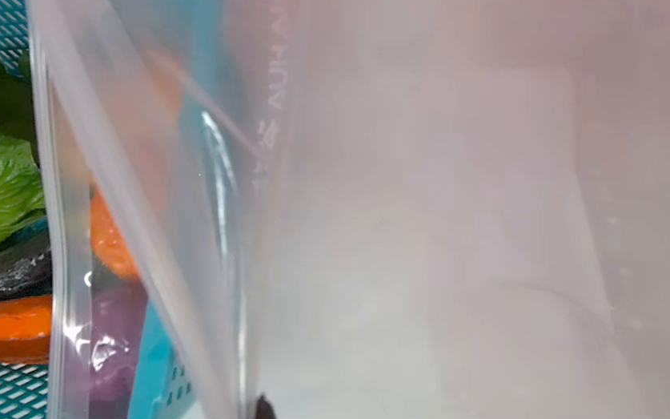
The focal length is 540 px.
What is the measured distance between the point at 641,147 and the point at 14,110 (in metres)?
0.363

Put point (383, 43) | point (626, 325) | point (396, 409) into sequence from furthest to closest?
point (383, 43)
point (396, 409)
point (626, 325)

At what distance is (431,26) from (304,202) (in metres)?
0.121

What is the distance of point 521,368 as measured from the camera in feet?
0.921

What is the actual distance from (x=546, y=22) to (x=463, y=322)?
151mm

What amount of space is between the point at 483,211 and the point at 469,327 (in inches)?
2.12

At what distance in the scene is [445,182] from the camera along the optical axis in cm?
30.1

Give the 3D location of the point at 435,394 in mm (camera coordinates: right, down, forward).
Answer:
(45, 82, 291)

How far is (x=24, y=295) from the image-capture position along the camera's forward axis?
1.145 ft

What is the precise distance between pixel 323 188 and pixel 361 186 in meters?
0.022

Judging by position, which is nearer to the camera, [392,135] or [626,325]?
[626,325]

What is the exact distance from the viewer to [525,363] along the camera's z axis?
0.280 meters

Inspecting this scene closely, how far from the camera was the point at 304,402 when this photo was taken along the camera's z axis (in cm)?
30.9

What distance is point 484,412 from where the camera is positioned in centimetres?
28.3

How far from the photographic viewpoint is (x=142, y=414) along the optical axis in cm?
22.2

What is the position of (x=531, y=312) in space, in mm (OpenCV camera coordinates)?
(89, 42, 282)

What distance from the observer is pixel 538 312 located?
0.922ft

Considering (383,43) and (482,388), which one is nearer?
(482,388)

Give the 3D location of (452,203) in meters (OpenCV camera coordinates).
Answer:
(0.058, -0.005, 0.298)

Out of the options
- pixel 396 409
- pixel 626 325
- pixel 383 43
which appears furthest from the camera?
pixel 383 43

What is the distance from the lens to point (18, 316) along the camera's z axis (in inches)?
12.78

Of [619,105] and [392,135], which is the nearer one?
[619,105]

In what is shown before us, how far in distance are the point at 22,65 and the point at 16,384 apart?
0.207 m
